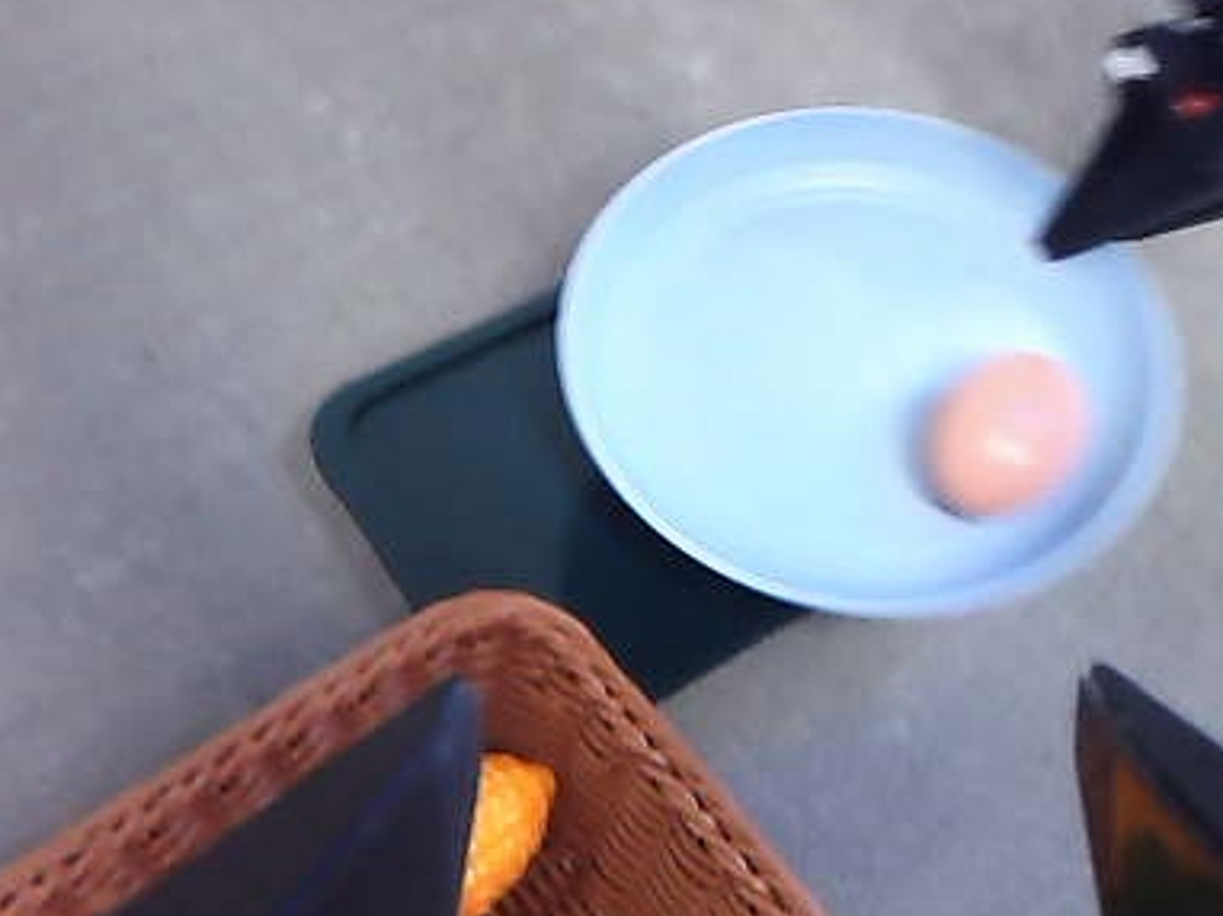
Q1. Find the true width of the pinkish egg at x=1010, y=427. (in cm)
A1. about 6.7 cm

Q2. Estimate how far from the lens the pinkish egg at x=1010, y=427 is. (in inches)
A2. about 19.8 in

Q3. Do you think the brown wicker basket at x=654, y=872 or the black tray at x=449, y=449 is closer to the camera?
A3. the brown wicker basket

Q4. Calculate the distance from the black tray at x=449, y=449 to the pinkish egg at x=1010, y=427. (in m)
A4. about 0.204 m

